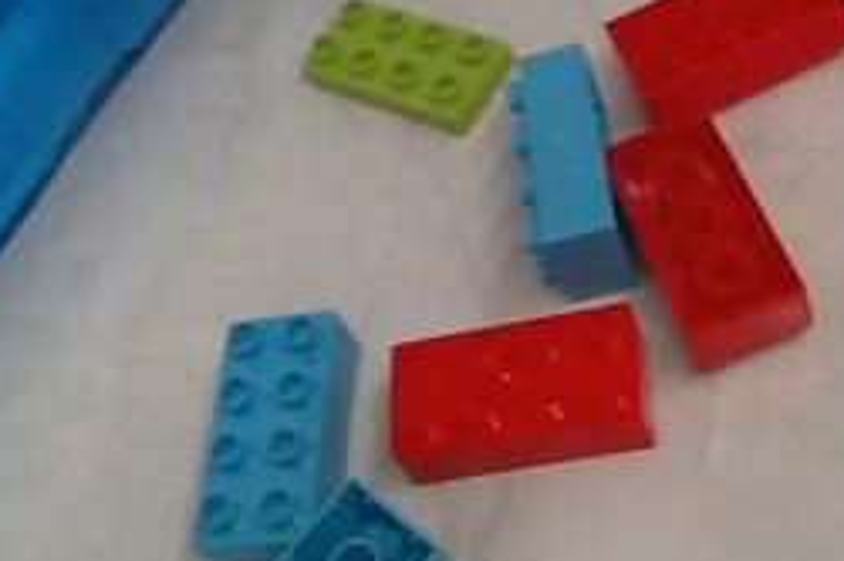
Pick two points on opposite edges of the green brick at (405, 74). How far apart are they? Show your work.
Real span ~ 3.1 cm
Endpoints: (393, 112), (424, 19)
Span in pixels = sqrt((424 - 393)**2 + (112 - 19)**2) = 98 px
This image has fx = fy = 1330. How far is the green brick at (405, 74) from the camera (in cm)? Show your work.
Distance = focal length * real span / span in pixels = 1330 * 3.1 / 98 = 42.1 cm
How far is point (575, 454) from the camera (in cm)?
32.7
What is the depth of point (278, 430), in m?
0.332
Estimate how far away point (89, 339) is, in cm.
39.4
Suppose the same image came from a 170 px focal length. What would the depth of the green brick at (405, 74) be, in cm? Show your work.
Distance = focal length * real span / span in pixels = 170 * 3.1 / 98 = 5.4 cm
